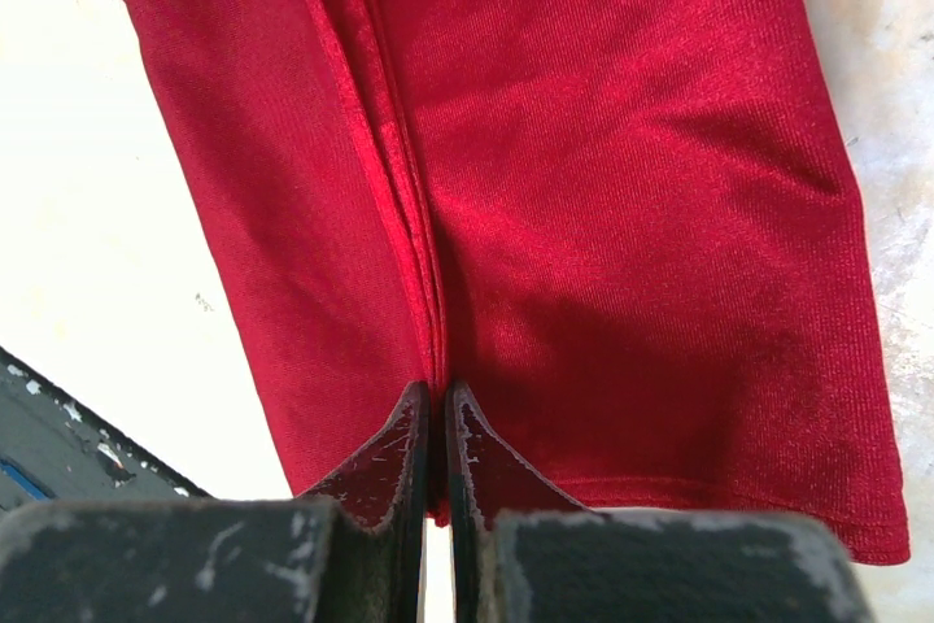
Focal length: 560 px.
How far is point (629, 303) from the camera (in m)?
0.121
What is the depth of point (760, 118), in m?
0.101
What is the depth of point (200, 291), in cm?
19.6
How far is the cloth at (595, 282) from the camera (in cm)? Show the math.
Real size ~ 16.1 cm
Opposite edges: (223, 282), (869, 282)
Size in the image = 869 - 223 = 646 px
Distance = focal length * real size / size in the image = 560 * 16.1 / 646 = 14.0 cm
